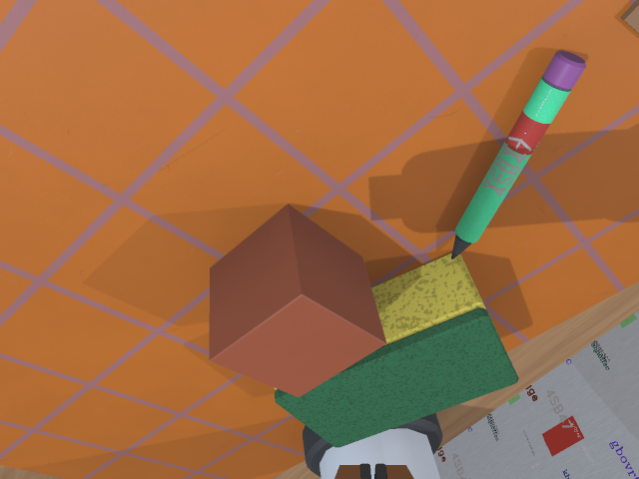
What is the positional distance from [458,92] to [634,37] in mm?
60

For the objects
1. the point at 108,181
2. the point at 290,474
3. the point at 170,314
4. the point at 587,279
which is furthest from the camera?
the point at 290,474

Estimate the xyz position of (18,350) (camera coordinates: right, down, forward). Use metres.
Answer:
(-0.140, 0.052, 0.244)

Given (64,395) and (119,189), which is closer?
(119,189)

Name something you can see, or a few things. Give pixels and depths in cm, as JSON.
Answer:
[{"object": "block", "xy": [292, 305], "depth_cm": 17.4}, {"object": "pen", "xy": [518, 147], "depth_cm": 18.9}, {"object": "sponge", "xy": [415, 359], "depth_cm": 22.4}]

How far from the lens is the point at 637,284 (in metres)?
0.283

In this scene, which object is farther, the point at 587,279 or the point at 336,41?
the point at 587,279

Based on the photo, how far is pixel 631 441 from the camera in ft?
1.856

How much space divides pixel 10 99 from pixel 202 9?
66 mm

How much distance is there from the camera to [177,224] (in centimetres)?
20.4

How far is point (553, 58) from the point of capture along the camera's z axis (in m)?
0.173

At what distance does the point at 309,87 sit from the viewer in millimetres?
172

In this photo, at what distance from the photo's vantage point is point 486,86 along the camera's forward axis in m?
0.181

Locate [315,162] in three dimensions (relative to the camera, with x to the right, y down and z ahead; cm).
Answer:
(-0.2, -2.9, 19.3)

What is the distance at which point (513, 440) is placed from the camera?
0.689m

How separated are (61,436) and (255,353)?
7.22 inches

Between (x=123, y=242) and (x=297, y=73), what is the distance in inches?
3.84

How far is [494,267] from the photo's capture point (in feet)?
0.824
